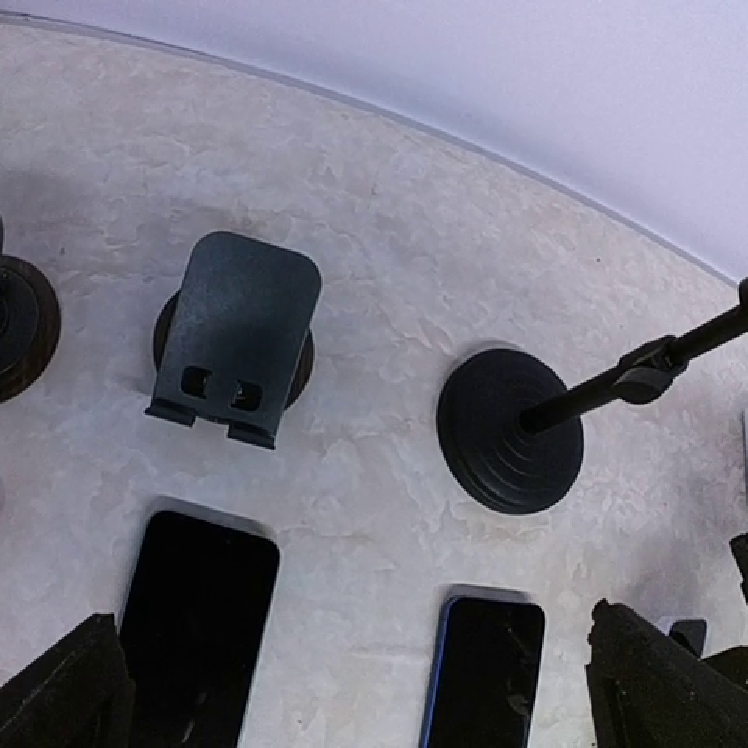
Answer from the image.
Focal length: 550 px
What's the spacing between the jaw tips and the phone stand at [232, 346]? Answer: Approximately 7.9 inches.
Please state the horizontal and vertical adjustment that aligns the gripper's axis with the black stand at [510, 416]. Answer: Go 4.0 inches right and 3.4 inches down.
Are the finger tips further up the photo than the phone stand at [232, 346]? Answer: No.
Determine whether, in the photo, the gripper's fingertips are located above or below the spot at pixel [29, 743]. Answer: The gripper's fingertips appear above the spot at pixel [29, 743] in the photo.
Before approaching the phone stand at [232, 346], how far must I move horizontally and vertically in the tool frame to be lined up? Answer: Move 2.3 inches left and 0.8 inches down.
